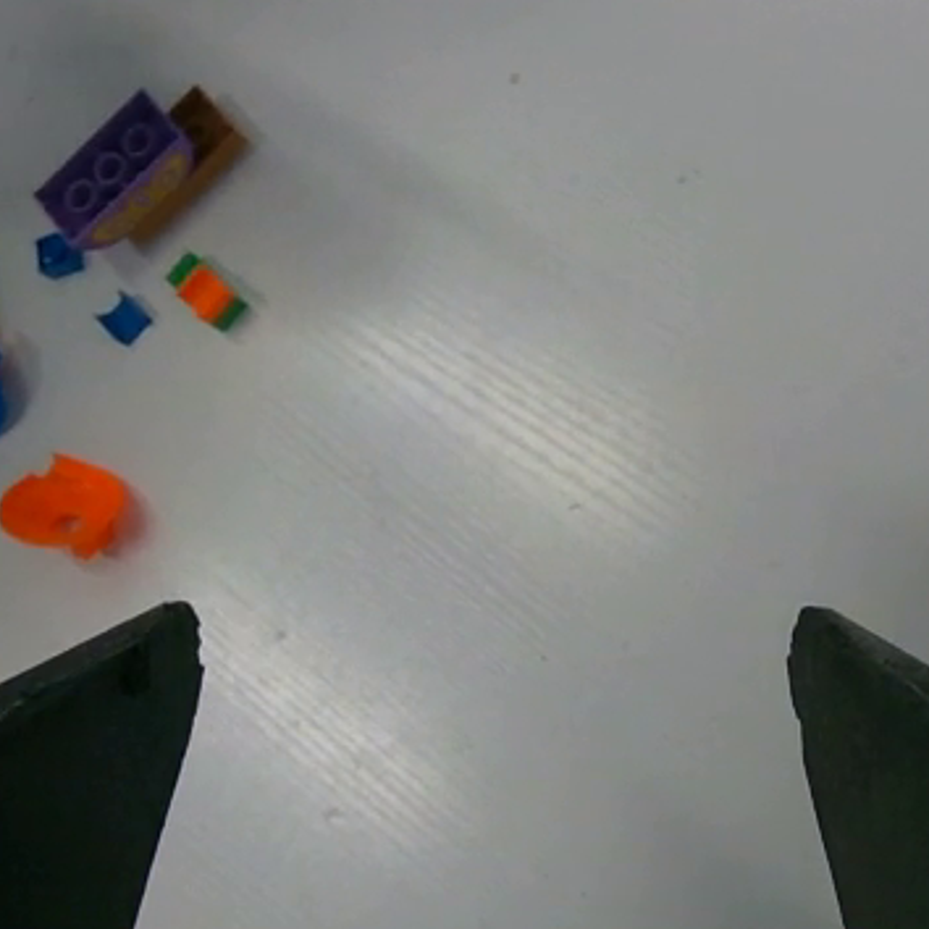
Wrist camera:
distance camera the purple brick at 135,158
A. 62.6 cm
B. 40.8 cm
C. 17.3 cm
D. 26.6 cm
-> B
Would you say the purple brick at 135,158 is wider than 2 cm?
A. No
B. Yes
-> B
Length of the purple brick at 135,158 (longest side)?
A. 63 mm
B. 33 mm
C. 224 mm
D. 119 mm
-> A
